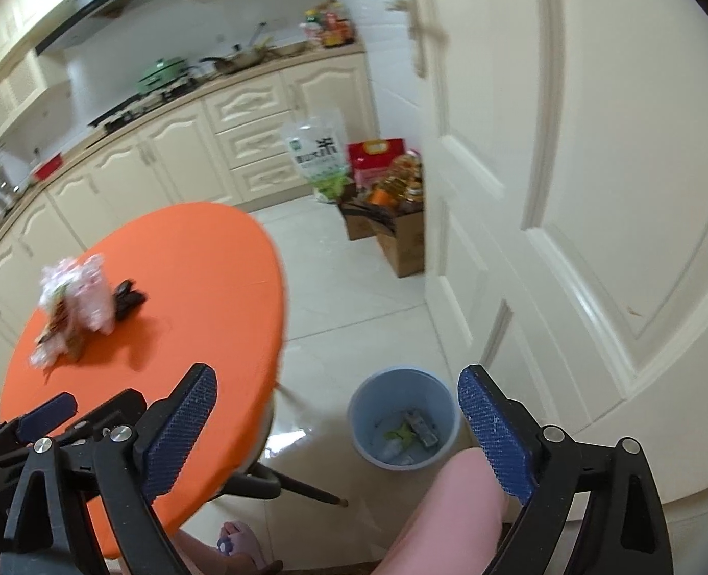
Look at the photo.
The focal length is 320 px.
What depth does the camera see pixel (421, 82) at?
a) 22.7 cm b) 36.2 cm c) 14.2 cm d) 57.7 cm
d
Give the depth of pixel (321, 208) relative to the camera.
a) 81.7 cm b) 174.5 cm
b
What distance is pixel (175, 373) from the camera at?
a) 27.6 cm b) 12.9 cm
a
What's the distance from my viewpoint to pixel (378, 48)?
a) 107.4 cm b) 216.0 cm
a
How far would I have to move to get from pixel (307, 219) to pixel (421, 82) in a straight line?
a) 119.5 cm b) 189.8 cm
a
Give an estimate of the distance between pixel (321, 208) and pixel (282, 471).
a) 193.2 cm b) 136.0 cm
b
